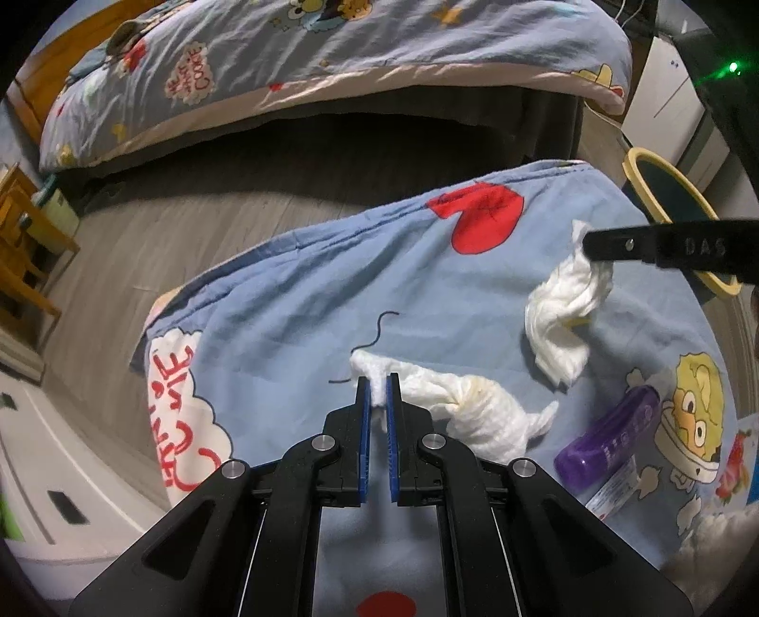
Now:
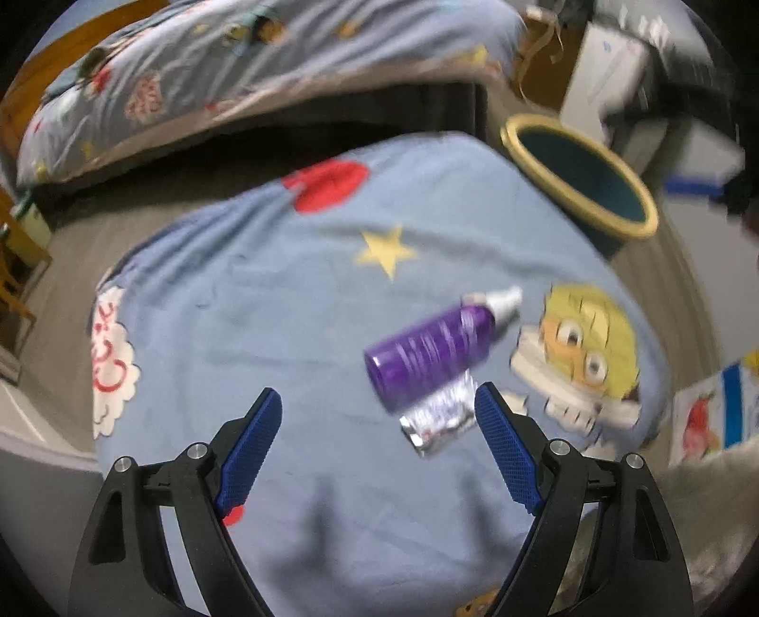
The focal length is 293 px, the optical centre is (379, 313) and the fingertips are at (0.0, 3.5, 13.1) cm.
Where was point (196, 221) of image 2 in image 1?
[302, 246]
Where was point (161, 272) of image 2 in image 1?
[258, 322]
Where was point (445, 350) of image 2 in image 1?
[631, 442]
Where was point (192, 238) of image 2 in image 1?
[304, 273]
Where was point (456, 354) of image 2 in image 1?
[635, 443]
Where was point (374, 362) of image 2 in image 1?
[580, 461]
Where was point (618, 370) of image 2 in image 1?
[711, 433]
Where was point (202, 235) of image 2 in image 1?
[320, 271]
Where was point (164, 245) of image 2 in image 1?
[259, 282]
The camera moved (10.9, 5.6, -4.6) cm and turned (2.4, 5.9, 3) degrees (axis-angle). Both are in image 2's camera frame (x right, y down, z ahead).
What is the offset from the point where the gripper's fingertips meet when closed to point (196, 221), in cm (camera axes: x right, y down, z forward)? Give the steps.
In image 1: (302, 246)
Lens distortion: too large to triangulate
Estimated depth: about 24.2 cm
Right of the camera: about -18.5 cm
Down from the camera: about -9.2 cm
From the fingertips = (right, down, depth) - fingertips = (-18.5, -9.2, 24.2) - (0.0, 3.5, 13.1) = (-18.5, -12.7, 11.1) cm
Would closing now pinch that exact spot? no
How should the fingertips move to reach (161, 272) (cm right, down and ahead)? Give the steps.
In image 1: (258, 322)
Lens distortion: too large to triangulate
Estimated depth: about 21.6 cm
Right of the camera: about -20.5 cm
Down from the camera: about -3.9 cm
From the fingertips = (right, down, depth) - fingertips = (-20.5, -3.9, 21.6) - (0.0, 3.5, 13.1) = (-20.5, -7.4, 8.5) cm
Would closing now pinch that exact spot? no
